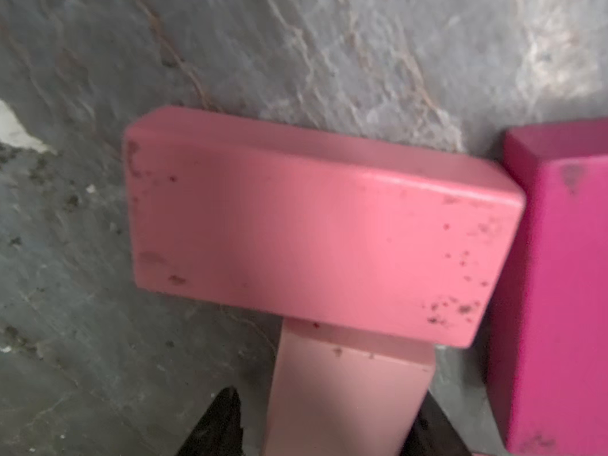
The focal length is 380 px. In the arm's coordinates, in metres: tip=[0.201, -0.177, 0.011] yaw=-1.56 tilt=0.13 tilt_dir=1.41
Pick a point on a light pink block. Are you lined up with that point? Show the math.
Light pink block: pixel (338, 432)
Where the gripper would land: (320, 412)
Error right in the picture ≈ 0.005 m
Error up in the picture ≈ 0.014 m (as if seen from straight overhead; perspective puts the point's pixel below the landing spot)
Picture right, in the arm's axes = (cos(yaw), sin(yaw)) = (cos(-1.56), sin(-1.56)) = (0.011, -1.000)
Picture up, in the arm's axes = (-sin(yaw), cos(yaw)) = (1.000, 0.011)
Move = error right * picture right + error up * picture up = 0.005 * (0.011, -1.000) + 0.014 * (1.000, 0.011) = (0.014, -0.005) m
New position = tip + move = (0.201, -0.177) + (0.014, -0.005) = (0.215, -0.182) m
Distance to move = sqrt(0.014^2 + (-0.005)^2) = 0.015 m
Lined up (within 0.02 m)? 0.015 < 0.02, so yes
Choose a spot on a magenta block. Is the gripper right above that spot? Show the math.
Magenta block: pixel (606, 282)
Where the gripper would land: (320, 412)
Error right in the picture ≈ 0.046 m
Error up in the picture ≈ 0.049 m
Picture right, in the arm's axes = (cos(yaw), sin(yaw)) = (cos(-1.56), sin(-1.56)) = (0.011, -1.000)
Picture up, in the arm's axes = (-sin(yaw), cos(yaw)) = (1.000, 0.011)
Move = error right * picture right + error up * picture up = 0.046 * (0.011, -1.000) + 0.049 * (1.000, 0.011) = (0.050, -0.045) m
New position = tip + move = (0.201, -0.177) + (0.050, -0.045) = (0.251, -0.222) m
Distance to move = sqrt(0.050^2 + (-0.045)^2) = 0.067 m
Lined up (within 0.02 m)? 0.067 >= 0.02, so no
